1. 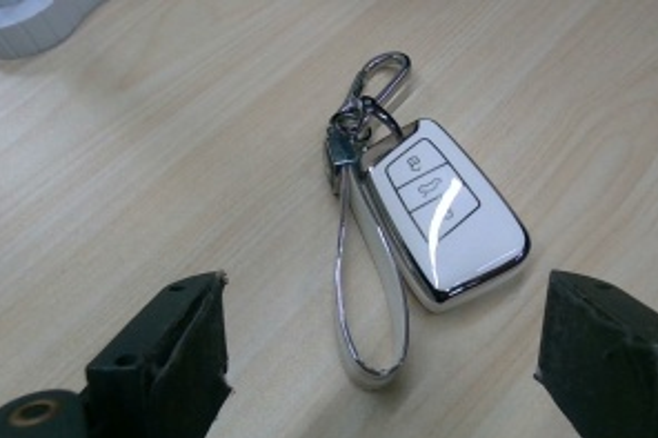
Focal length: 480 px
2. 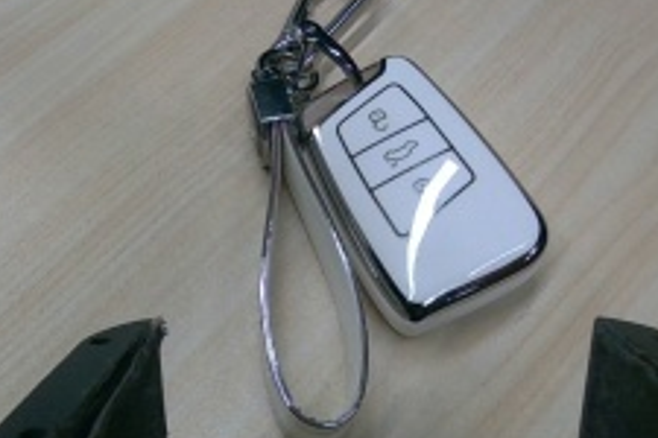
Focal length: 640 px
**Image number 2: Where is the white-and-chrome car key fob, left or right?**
right

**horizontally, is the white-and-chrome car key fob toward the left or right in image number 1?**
right

